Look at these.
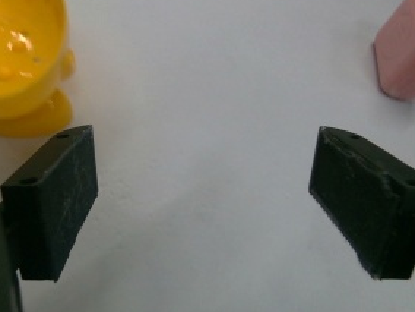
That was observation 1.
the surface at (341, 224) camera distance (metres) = 0.095
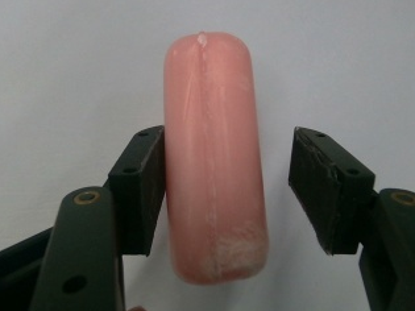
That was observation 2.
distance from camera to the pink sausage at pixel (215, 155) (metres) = 0.084
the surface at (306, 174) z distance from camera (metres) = 0.093
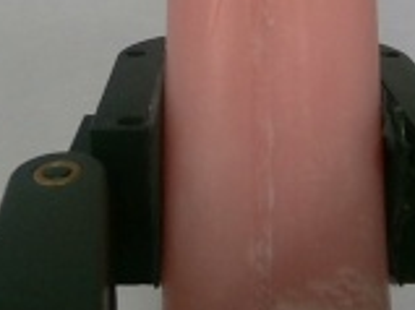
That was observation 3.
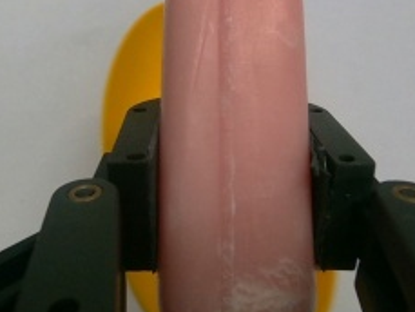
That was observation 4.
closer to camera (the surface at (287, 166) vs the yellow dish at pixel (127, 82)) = surface at (287, 166)
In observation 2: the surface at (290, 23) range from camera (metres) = 0.156
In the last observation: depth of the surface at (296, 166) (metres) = 0.073
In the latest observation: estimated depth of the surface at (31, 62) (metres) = 0.189
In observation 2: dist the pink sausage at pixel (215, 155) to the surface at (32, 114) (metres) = 0.103
